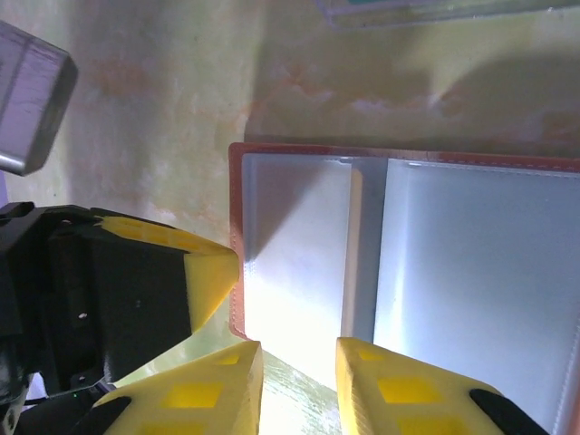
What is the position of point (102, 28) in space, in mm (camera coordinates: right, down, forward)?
(-133, -133, 245)

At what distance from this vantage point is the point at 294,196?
0.147 meters

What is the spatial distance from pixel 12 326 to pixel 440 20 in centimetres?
15.8

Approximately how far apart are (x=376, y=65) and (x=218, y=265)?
103 mm

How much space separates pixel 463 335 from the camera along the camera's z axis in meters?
0.111

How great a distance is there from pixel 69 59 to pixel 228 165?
3.41 inches

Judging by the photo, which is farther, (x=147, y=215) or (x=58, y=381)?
(x=147, y=215)

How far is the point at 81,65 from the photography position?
27.5cm

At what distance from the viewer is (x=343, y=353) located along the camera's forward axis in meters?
0.081

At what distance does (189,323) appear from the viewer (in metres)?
0.144

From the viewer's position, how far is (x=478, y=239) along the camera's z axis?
104mm

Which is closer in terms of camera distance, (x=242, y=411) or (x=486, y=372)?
(x=242, y=411)

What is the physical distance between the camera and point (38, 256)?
0.119m

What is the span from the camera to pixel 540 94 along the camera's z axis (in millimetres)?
100

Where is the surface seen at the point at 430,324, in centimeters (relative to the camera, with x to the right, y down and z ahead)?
(4.6, 3.6, 11.7)

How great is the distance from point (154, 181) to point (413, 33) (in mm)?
182

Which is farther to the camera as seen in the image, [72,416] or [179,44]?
[72,416]
